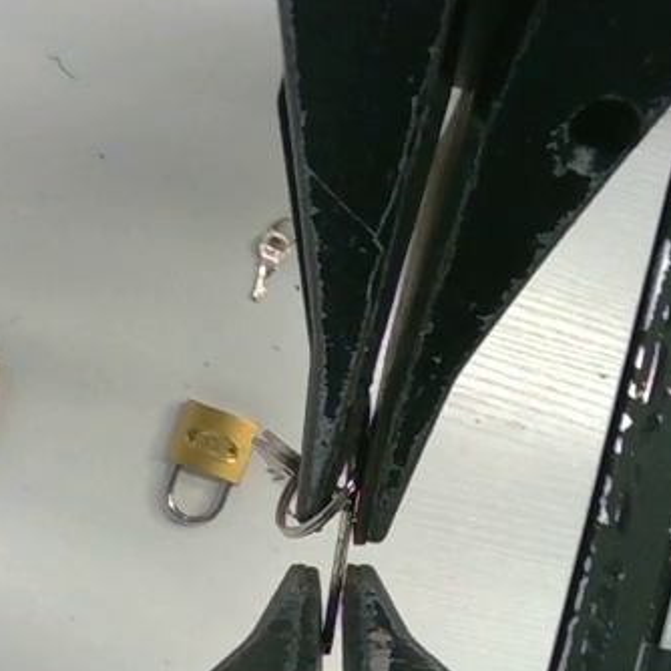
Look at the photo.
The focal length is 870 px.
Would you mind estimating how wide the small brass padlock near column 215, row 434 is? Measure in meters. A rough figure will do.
0.04 m

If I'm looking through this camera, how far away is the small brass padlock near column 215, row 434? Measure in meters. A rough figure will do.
0.42 m

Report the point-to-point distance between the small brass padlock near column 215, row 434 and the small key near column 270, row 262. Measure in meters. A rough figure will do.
0.09 m

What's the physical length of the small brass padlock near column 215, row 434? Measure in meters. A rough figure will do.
0.06 m

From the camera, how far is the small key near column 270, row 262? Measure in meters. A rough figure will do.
0.43 m

